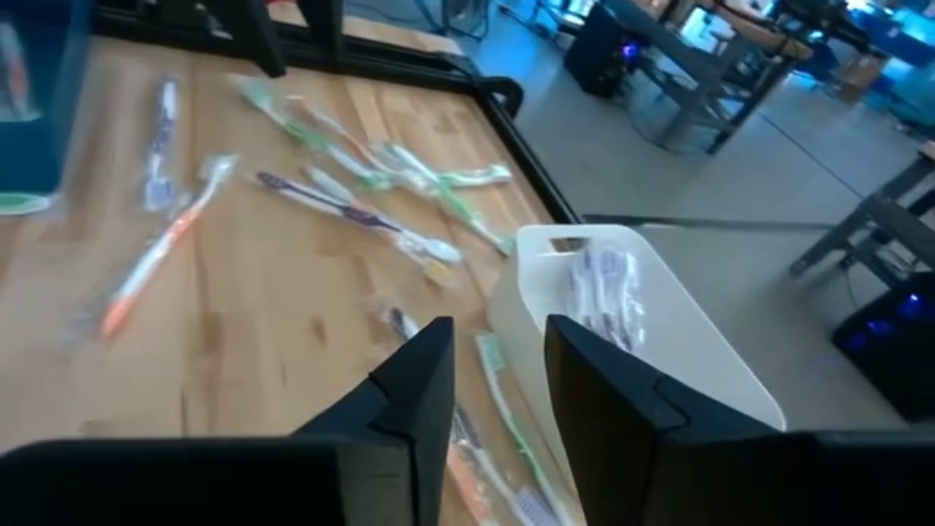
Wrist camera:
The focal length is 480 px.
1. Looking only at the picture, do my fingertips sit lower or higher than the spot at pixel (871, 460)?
higher
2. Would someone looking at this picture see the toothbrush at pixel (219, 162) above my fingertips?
yes
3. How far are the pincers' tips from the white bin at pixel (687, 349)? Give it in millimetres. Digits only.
313
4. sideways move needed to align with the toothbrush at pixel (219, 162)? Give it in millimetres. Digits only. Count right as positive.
-216
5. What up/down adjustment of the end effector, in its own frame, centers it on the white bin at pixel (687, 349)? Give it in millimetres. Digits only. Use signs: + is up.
-141
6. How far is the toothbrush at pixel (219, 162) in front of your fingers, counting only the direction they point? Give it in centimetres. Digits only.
30.3
